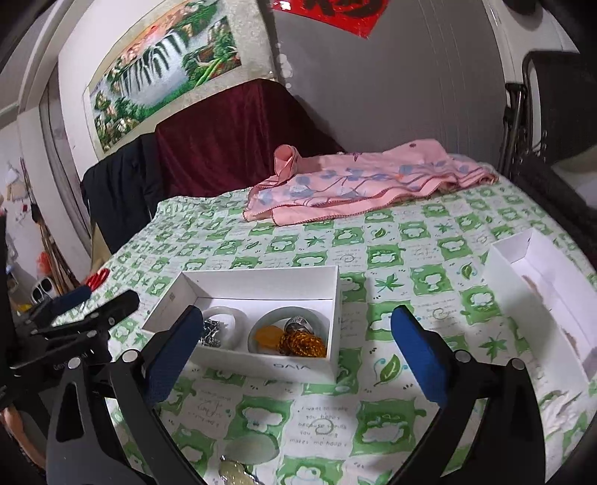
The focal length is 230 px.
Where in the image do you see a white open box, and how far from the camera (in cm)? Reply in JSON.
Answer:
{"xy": [258, 278], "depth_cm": 23.0}

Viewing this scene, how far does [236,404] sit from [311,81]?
2.567ft

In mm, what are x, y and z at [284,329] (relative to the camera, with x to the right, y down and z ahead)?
(-10, 74, 190)

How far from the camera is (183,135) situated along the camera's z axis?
1.855 feet

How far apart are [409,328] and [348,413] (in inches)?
3.65

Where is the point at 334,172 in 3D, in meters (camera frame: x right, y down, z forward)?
(0.089, -0.173, 0.526)

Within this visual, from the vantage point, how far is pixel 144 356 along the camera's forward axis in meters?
0.063

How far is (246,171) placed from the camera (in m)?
0.574

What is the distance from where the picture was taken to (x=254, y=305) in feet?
0.796

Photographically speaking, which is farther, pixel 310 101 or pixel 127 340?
pixel 310 101

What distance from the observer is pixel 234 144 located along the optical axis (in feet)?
1.793

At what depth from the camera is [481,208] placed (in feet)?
0.927

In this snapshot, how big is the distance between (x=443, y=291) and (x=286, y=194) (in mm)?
347

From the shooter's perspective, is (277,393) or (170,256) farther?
(170,256)

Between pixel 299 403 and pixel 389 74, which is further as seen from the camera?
pixel 389 74

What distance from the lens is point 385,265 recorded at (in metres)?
0.248

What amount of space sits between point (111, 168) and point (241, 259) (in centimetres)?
91.2

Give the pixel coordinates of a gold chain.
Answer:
(302, 343)

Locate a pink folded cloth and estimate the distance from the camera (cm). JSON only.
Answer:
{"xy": [358, 183], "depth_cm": 40.7}

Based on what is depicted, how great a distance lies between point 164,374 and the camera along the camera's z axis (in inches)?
2.54
